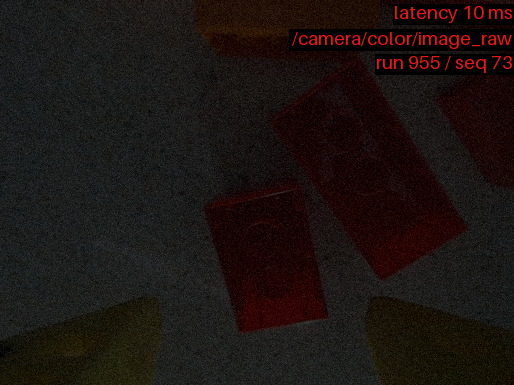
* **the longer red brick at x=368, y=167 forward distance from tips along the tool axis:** 0.023 m
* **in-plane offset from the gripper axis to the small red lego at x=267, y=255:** Right by 0.001 m / up by 0.008 m
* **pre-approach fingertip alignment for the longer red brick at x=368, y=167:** Right by 0.032 m / up by 0.037 m
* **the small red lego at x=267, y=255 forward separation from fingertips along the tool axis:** 0.017 m
